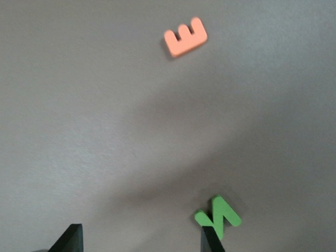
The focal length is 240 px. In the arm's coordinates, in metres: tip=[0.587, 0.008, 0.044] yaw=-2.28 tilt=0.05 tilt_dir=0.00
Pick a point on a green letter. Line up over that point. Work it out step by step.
Green letter: at (217, 215)
Going straight down, the gripper lands at: (146, 217)
Error right in the picture ≈ 0.061 m
Error up in the picture ≈ 0.002 m
Picture right, in the arm's axes = (cos(yaw), sin(yaw)) = (cos(-2.28), sin(-2.28)) = (-0.651, -0.759)
Picture up, in the arm's axes = (-sin(yaw), cos(yaw)) = (0.759, -0.651)
Move = error right · picture right + error up · picture up = 0.061 · (-0.651, -0.759) + 0.002 · (0.759, -0.651) = (-0.038, -0.048) m
Goal = tip + move = (0.587, 0.008) + (-0.038, -0.048) = (0.549, -0.040) m
Length of the move = √((-0.038)² + (-0.048)²) = 0.061 m
Lined up before the move (within 0.02 m)? 0.061 ≥ 0.02, so no
